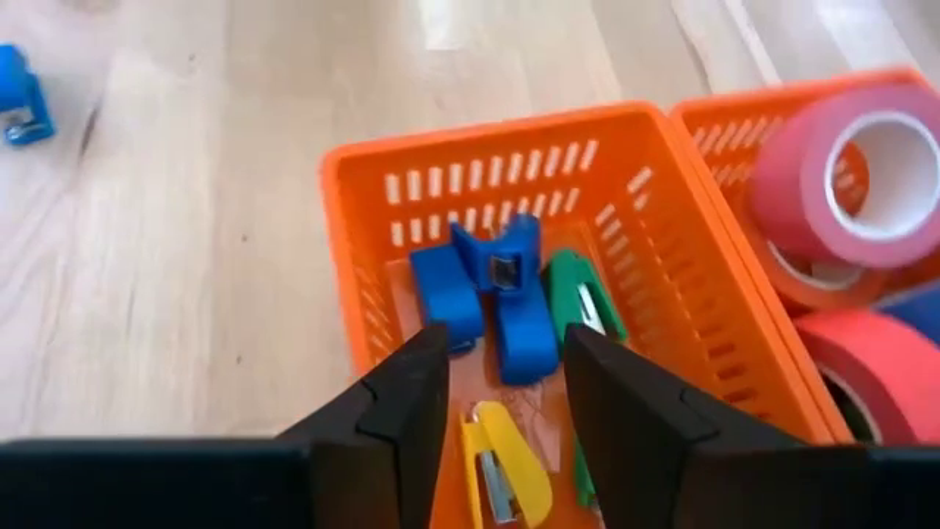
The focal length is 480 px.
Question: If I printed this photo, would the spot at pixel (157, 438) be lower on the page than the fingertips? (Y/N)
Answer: Y.

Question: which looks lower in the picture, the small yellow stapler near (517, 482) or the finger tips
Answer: The small yellow stapler near (517, 482).

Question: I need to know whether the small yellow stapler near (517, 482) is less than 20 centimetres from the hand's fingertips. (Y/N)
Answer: Y.

